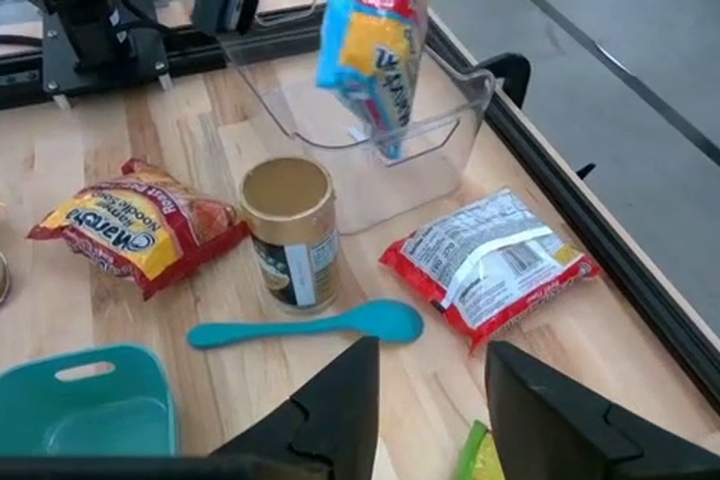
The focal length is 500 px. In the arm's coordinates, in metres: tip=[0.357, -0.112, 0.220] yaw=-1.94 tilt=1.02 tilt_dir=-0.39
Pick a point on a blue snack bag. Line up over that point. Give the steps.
Blue snack bag: pixel (369, 61)
Where the gripper would land: below the image
Offset right in the image ~ -0.020 m
Offset up in the image ~ 0.227 m
Image right, in the arm's axes = (cos(yaw), sin(yaw)) = (cos(-1.94), sin(-1.94)) = (-0.361, -0.933)
Image up, in the arm's axes = (-sin(yaw), cos(yaw)) = (0.933, -0.361)
Move = offset right * image right + offset up * image up = -0.020 * (-0.361, -0.933) + 0.227 * (0.933, -0.361) = (0.219, -0.063) m
Goal = tip + move = (0.357, -0.112) + (0.219, -0.063) = (0.576, -0.175) m
Distance to move = sqrt(0.219**2 + (-0.063)**2) = 0.228 m
Already lined up (within 0.02 m)? 0.228 >= 0.02, so no
